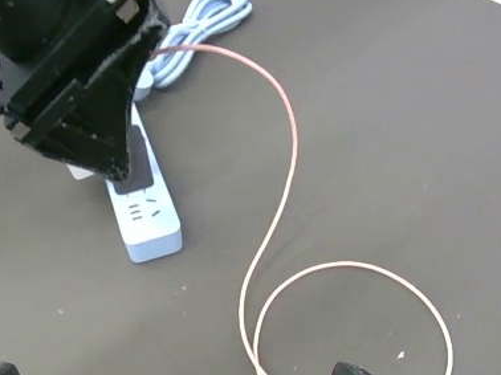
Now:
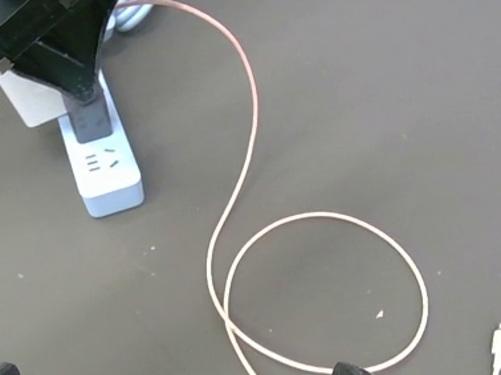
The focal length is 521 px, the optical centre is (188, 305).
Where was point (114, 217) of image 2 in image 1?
[154, 263]
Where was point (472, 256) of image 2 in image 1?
[494, 304]
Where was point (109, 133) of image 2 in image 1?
[150, 184]
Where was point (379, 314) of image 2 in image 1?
[400, 355]
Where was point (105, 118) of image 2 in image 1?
[147, 170]
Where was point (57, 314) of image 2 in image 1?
[95, 349]
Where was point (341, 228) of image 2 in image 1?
[366, 276]
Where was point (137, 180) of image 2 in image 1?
[176, 229]
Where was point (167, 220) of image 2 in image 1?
[200, 265]
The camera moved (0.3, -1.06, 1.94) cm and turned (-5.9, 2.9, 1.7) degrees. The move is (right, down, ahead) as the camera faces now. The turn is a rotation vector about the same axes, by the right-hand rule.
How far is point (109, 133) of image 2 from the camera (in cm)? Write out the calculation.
Same point in image 1: (150, 184)
Lens distortion: small
Without the rotation = (150, 184) rotated by (5.9, -2.9, -1.7) degrees = (117, 127)
Disparity in x = 117 - 109 = 8 px, too small to triangulate
Depth by eye ≈ 37.4 cm
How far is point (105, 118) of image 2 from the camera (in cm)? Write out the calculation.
Same point in image 1: (147, 170)
Lens distortion: small
Without the rotation = (147, 170) rotated by (5.9, -2.9, -1.7) degrees = (114, 112)
Disparity in x = 114 - 105 = 9 px, too small to triangulate
Depth by eye ≈ 36.3 cm
